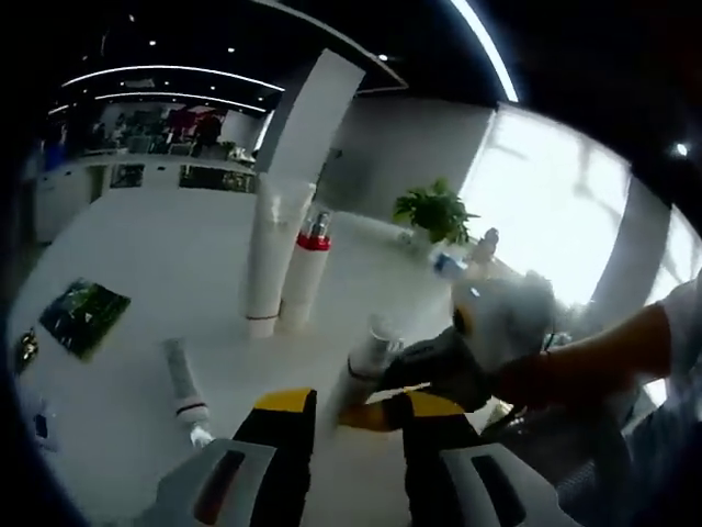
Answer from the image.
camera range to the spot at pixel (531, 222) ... 68.8 in.
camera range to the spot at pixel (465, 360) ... 7.2 in.
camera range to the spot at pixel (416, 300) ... 21.5 in.
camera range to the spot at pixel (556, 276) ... 63.1 in.
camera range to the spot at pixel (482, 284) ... 6.0 in.
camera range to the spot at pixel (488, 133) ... 73.0 in.
